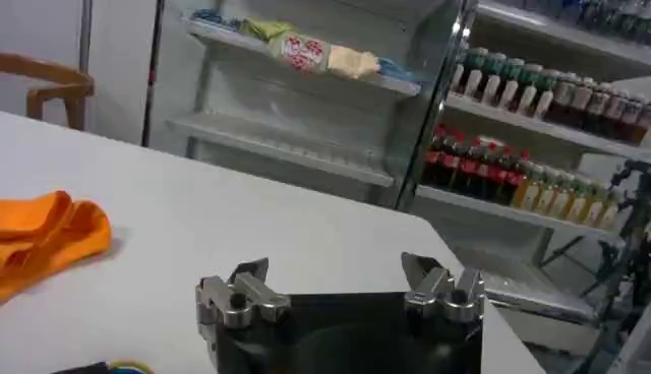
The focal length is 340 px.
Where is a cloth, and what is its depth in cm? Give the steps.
Location: (353, 64)
Edges: (328, 58), (379, 69)
Span in pixels = √((379 − 328)² + (69 − 58)²) = 52 px
Physical span ≈ 18.6 cm
Depth = focal length × physical span ÷ span in pixels = 340 × 18.6 ÷ 52 = 121.6 cm
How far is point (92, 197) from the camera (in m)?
0.428
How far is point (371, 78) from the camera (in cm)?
123.7
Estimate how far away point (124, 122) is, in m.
1.830
